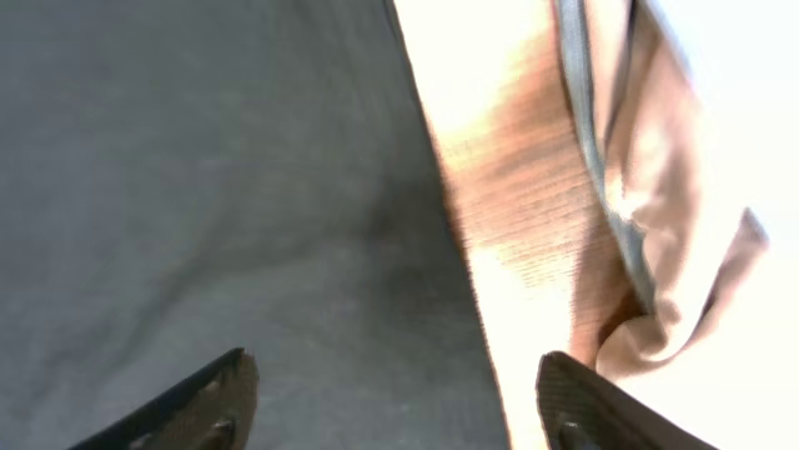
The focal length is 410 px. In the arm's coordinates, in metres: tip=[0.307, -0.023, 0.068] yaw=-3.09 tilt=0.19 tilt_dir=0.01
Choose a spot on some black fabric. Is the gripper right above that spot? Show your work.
Black fabric: at (222, 223)
Spot straight below the gripper: (431, 235)
Offset right in the image ≈ -0.093 m
Offset up in the image ≈ -0.003 m
Image right, in the arm's axes = (cos(yaw), sin(yaw)) = (cos(-3.09), sin(-3.09)) = (-0.999, -0.052)
Image up, in the arm's axes = (-sin(yaw), cos(yaw)) = (0.052, -0.999)
Move = offset right · image right + offset up · image up = -0.093 · (-0.999, -0.052) + (-0.003) · (0.052, -0.999) = (0.093, 0.008) m
Target = tip + move = (0.307, -0.023) + (0.093, 0.008) = (0.400, -0.015) m
Distance to move = √(0.093² + 0.008²) = 0.093 m
Lined up (within 0.02 m)? 0.093 ≥ 0.02, so no
